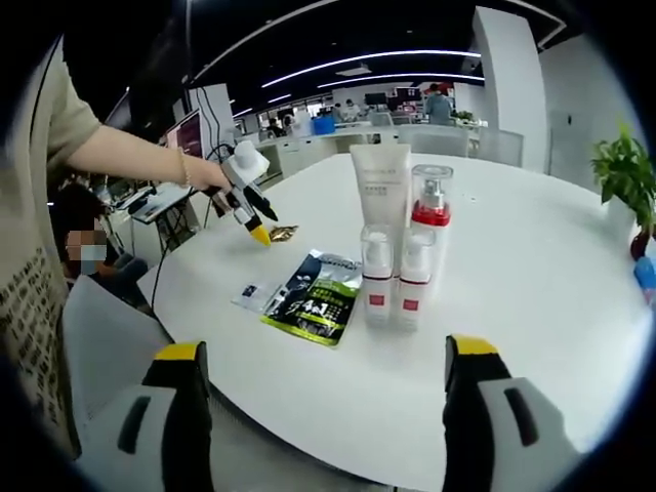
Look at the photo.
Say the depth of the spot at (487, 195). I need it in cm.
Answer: Around 47.4 cm
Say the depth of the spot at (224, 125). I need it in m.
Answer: Around 3.582 m
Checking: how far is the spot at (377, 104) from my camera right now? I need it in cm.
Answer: Around 404.7 cm
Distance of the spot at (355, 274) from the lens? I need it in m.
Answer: Around 0.317 m
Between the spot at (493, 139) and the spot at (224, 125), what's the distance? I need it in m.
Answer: Around 4.493 m
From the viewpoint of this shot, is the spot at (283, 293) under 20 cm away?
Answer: No
